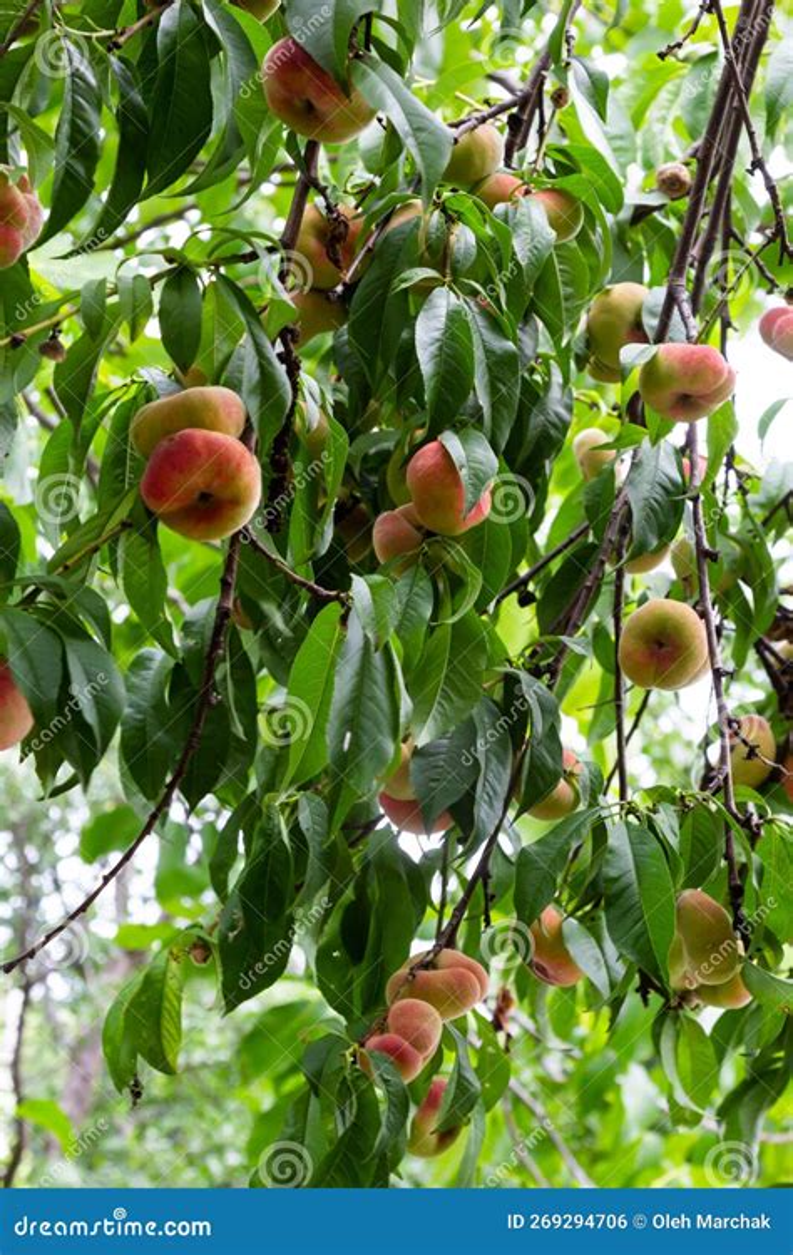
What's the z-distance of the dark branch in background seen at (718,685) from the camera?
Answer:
4.5 feet
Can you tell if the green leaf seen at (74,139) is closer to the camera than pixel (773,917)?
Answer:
yes
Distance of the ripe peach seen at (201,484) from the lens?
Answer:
3.9 feet
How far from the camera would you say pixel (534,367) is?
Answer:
4.6 feet
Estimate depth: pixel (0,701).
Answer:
4.0 feet
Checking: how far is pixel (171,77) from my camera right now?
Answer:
3.9 feet
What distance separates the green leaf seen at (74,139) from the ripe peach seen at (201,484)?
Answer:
0.6 feet
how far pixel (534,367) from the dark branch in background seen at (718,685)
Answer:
0.8 feet
